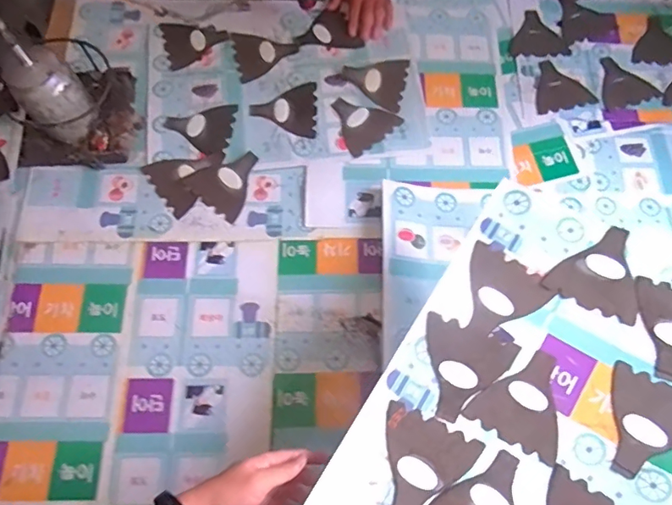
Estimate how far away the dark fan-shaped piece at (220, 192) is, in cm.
87.5
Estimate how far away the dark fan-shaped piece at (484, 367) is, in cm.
61.6
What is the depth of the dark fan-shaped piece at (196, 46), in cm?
96.7
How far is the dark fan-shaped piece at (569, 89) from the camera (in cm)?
94.1
